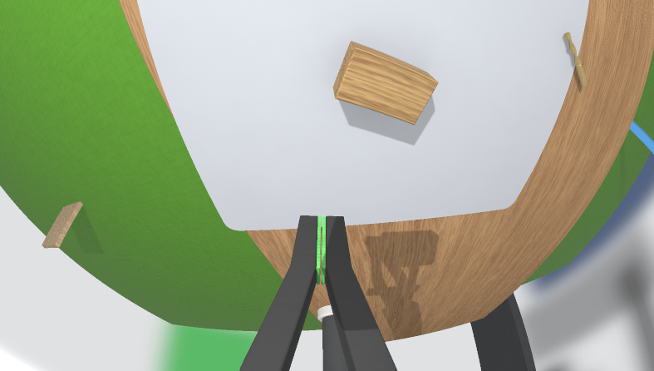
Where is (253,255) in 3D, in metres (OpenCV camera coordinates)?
(-0.644, 0.614, 2.073)

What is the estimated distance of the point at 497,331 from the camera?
119.1 cm

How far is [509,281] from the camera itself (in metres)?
0.525

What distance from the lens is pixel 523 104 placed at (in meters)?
0.180

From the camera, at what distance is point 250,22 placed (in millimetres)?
136

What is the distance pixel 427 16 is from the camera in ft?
0.444

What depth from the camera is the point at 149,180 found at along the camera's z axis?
1407mm

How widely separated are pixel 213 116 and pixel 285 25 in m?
0.092

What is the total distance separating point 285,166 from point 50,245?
8.582ft

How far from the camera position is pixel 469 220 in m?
0.300

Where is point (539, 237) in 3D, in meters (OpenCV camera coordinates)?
(0.425, 0.102, 0.368)

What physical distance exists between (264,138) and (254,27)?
0.091 m

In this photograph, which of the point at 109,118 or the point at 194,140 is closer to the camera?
the point at 194,140

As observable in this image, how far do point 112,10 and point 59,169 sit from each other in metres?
1.538

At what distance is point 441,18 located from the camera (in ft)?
0.445

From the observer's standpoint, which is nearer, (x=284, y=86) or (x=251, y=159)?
(x=284, y=86)

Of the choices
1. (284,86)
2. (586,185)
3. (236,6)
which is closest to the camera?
(236,6)

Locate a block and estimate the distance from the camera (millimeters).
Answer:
(383,83), 150 millimeters
